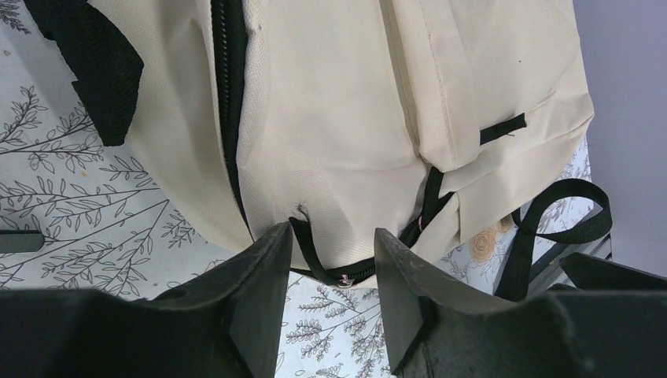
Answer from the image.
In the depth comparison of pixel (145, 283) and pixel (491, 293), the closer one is pixel (145, 283).
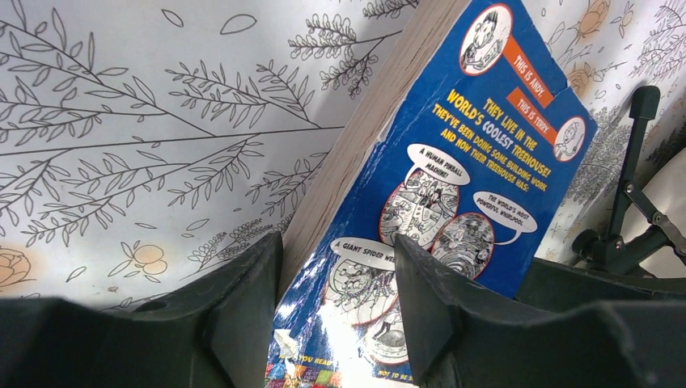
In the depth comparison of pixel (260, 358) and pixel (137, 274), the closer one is pixel (260, 358).
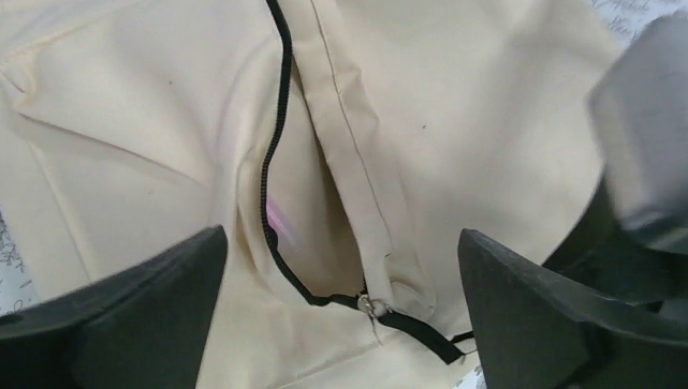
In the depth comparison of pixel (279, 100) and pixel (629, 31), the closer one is pixel (279, 100).
